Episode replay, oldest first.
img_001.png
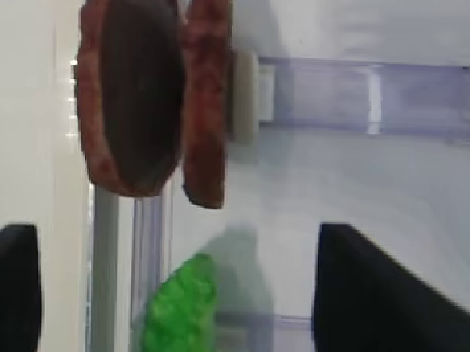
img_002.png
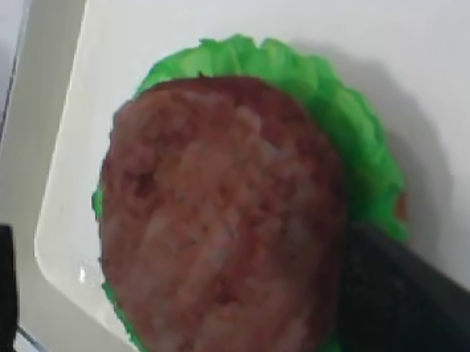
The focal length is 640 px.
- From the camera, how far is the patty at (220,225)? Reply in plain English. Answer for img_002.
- Approximately 16.7cm.
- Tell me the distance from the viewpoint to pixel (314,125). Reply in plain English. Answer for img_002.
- Maybe 17.7cm.
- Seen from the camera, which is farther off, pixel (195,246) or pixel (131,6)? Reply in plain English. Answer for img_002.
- I'd go with pixel (131,6).
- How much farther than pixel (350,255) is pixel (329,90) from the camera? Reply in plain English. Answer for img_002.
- The gap is 6.8cm.
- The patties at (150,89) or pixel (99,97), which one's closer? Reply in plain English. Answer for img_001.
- Pixel (99,97).
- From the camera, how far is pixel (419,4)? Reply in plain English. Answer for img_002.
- Estimated at 19.2cm.
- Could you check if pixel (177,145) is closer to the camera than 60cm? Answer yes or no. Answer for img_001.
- yes
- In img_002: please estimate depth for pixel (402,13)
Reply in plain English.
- Maybe 19.5cm.
